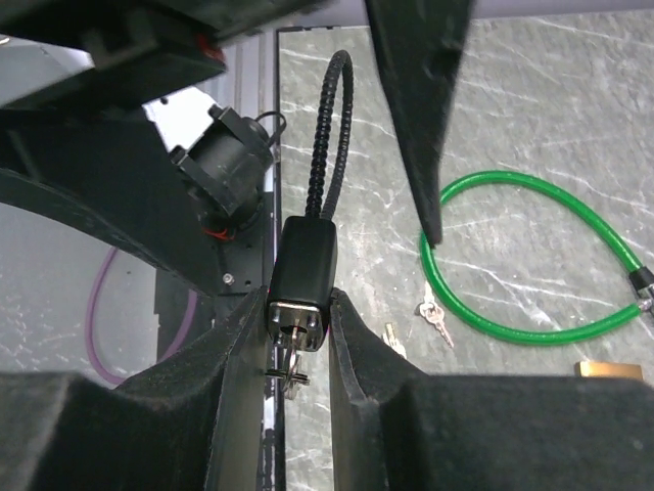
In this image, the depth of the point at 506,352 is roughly 443 mm.
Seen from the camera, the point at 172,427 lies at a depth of 51 mm.
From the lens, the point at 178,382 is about 72 mm away.
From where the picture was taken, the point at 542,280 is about 467 mm away.
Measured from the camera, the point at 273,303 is 125 mm away.
